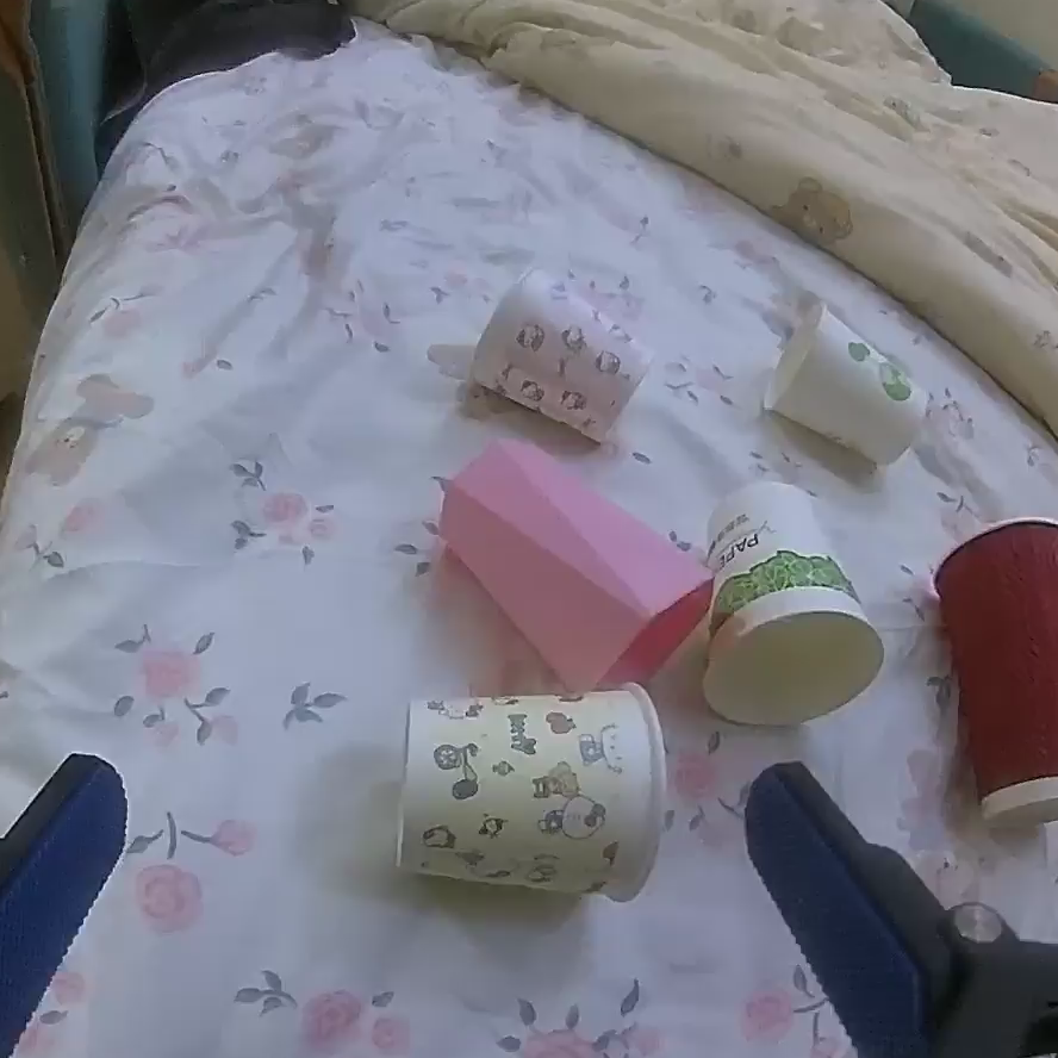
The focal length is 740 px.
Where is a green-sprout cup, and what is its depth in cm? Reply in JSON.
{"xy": [847, 387], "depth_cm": 34.0}
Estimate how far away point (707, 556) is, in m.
0.317
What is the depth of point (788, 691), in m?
0.256
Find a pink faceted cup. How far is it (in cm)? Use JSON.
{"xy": [567, 572], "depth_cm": 24.2}
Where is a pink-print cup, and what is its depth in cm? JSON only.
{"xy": [561, 358], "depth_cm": 31.6}
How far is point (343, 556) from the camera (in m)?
0.296
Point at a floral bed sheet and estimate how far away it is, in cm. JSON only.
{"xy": [311, 983], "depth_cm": 19.3}
